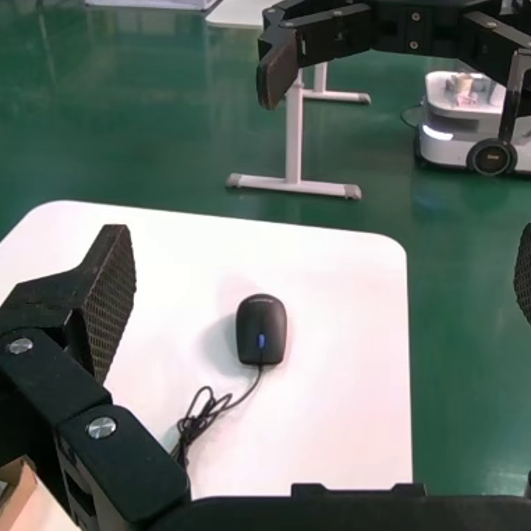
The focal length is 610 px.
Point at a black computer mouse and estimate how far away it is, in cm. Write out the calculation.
Position in the image: (258, 311)
Edge pixels: (261, 294), (261, 365)
Span in pixels = 365 − 294 = 71 px
Real span ≈ 7.9 cm
Depth = focal length × real span / span in pixels = 610 × 7.9 / 71 = 67.9 cm
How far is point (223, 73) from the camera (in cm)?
346.7
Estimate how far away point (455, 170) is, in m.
2.532
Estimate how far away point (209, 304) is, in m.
0.769
